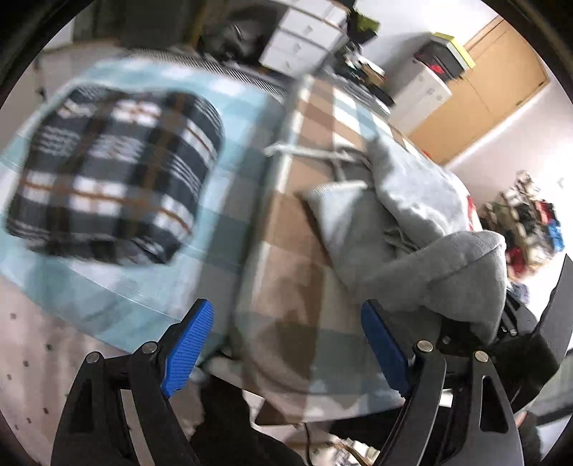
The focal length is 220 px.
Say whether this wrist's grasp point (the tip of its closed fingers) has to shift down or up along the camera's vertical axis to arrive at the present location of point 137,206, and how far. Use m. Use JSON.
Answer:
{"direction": "up", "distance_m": 0.067}

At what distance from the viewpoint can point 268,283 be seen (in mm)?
202

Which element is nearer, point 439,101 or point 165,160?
point 165,160

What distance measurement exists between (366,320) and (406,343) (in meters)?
0.04

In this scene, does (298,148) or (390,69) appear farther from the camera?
(390,69)

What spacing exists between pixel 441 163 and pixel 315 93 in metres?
2.09

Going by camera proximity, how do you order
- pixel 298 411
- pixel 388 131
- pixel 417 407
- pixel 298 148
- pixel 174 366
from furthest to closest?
pixel 388 131, pixel 298 148, pixel 298 411, pixel 174 366, pixel 417 407

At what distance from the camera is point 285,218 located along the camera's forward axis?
0.24 m

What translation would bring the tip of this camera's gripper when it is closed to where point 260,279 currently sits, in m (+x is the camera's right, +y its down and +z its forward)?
(-0.025, -0.004, 0.069)

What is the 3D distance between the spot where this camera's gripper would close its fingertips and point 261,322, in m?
0.07

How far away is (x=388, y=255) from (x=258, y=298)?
0.15 m

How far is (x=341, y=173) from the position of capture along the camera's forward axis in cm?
29.1

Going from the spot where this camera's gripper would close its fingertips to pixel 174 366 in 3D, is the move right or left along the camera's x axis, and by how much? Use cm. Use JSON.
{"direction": "left", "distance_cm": 4.2}

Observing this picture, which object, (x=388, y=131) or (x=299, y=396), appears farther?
(x=388, y=131)

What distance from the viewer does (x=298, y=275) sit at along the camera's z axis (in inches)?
8.62

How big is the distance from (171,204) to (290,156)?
0.17 m

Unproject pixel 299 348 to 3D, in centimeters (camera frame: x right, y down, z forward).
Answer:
(1.1, 9.4, 18.8)

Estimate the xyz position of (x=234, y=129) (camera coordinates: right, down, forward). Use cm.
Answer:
(-9.7, -21.3, 35.6)

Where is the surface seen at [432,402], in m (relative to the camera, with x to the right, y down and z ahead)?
(0.044, 0.048, 0.043)

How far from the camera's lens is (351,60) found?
0.86 meters

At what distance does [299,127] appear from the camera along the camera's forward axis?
1.023ft

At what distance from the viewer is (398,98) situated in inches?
41.42

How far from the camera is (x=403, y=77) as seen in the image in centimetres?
100.9

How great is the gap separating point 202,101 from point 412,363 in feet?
0.93

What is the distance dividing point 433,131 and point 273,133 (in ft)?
6.39

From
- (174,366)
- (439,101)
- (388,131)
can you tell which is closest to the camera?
(174,366)

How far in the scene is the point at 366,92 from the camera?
0.94 metres
